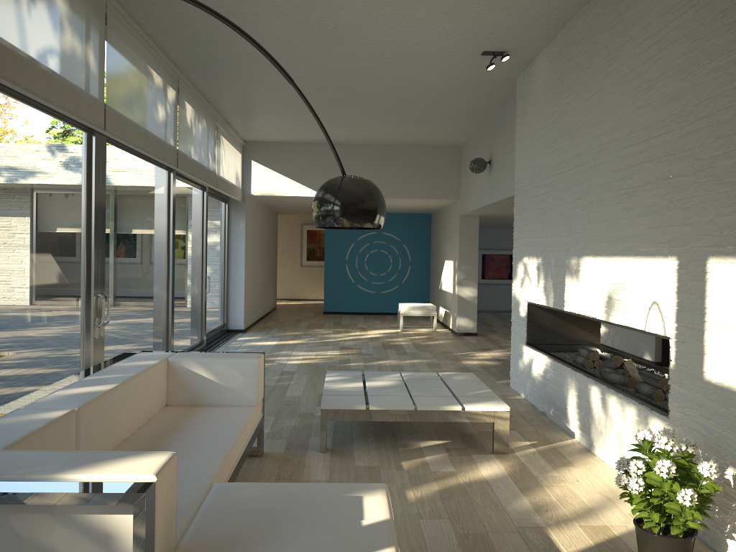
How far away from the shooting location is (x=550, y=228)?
517 cm

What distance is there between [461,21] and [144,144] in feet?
8.93

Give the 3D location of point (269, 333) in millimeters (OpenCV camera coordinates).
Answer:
(-1560, 1050, 10132)

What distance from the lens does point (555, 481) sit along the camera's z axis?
3627 millimetres

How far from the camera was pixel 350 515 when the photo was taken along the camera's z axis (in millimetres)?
2194

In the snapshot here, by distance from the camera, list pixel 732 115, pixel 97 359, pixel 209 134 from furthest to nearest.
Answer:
1. pixel 209 134
2. pixel 97 359
3. pixel 732 115

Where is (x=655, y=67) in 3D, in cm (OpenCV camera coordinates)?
(154, -107, 341)

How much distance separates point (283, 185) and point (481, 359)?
4322 millimetres

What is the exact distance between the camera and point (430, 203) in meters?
11.0

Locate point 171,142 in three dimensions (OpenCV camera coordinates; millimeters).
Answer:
(-1868, -1189, 6057)

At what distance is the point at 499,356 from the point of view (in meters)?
8.25

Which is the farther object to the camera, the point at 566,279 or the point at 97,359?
the point at 566,279

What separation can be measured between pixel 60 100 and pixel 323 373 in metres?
3.98

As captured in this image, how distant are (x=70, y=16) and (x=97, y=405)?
248 centimetres

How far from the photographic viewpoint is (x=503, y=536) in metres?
2.90

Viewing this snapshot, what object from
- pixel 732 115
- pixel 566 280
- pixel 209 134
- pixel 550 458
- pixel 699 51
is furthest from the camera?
pixel 209 134

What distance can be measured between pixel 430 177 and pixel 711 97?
24.2 feet

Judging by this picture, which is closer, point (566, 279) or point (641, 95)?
point (641, 95)

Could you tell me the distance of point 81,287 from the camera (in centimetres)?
423

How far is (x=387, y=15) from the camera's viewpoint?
4723 millimetres

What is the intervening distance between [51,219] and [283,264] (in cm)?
1367

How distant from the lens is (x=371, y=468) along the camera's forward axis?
3.80 metres
